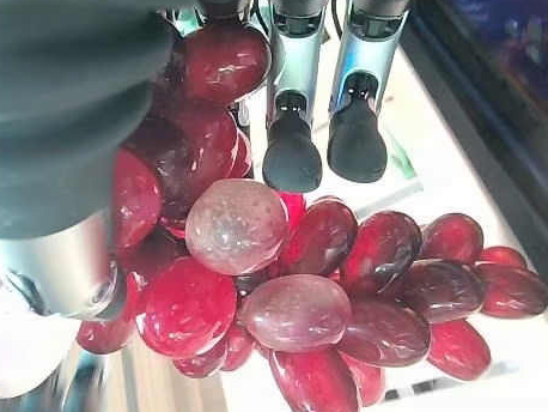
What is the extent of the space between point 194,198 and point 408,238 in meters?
0.064

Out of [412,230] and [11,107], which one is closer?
[11,107]

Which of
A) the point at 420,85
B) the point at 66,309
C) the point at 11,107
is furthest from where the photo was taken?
the point at 420,85

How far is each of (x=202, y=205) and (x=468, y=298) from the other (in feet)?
0.263

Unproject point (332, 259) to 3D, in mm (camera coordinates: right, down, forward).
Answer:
(16, 15, 108)

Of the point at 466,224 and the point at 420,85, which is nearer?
the point at 466,224

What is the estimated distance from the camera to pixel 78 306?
0.069 meters

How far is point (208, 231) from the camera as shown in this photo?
0.080m

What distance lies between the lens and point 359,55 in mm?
113

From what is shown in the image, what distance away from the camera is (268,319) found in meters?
0.091

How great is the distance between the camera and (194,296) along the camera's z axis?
87mm

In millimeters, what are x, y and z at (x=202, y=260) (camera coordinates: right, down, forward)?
(-16, 12, 86)

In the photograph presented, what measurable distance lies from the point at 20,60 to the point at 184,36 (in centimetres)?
6.2

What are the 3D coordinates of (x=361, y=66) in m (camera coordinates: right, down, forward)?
(0.027, -0.042, 0.116)

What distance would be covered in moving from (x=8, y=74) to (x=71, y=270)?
34 millimetres

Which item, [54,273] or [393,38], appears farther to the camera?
[393,38]

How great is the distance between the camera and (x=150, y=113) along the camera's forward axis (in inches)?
3.31

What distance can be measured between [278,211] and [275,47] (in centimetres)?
5.5

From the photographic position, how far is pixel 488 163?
8.83 inches

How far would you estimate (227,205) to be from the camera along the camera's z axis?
82mm

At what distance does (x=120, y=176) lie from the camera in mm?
75

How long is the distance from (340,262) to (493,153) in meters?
0.168

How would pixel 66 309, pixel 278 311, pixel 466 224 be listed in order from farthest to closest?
pixel 466 224 > pixel 278 311 > pixel 66 309
